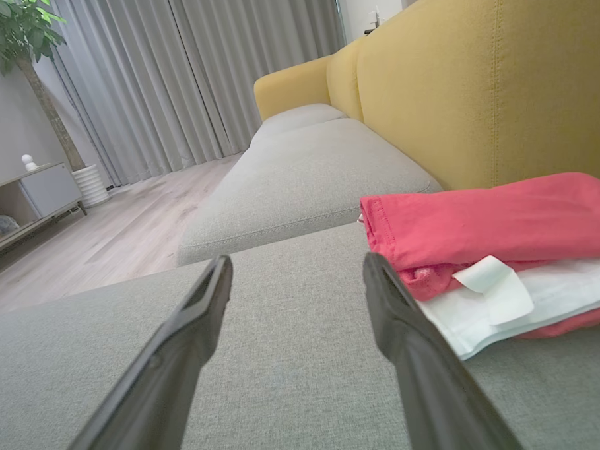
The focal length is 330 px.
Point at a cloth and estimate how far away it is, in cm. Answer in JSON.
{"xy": [575, 286], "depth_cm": 19.0}
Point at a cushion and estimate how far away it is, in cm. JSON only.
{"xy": [288, 193], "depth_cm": 67.4}
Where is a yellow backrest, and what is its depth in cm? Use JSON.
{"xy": [511, 78], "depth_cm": 47.4}
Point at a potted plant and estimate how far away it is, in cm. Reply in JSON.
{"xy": [4, 25], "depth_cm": 240.0}
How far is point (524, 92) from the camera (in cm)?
47.7
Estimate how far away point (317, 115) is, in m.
1.884
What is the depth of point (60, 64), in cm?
330.8
